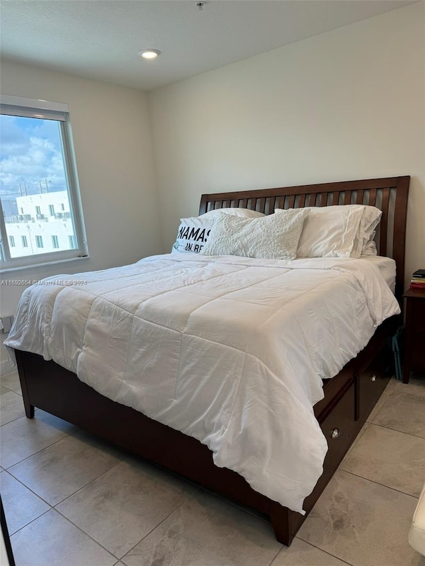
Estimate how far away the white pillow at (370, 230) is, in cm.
264.5
